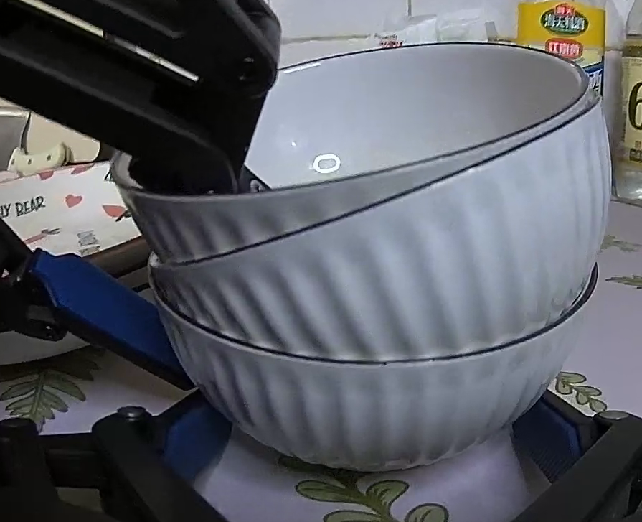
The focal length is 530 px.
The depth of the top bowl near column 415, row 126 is 17 cm.
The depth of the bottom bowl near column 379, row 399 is 9 cm.
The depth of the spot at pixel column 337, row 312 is 8 cm.
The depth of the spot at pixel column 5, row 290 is 14 cm.
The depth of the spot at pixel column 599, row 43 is 37 cm.
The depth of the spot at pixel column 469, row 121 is 16 cm.
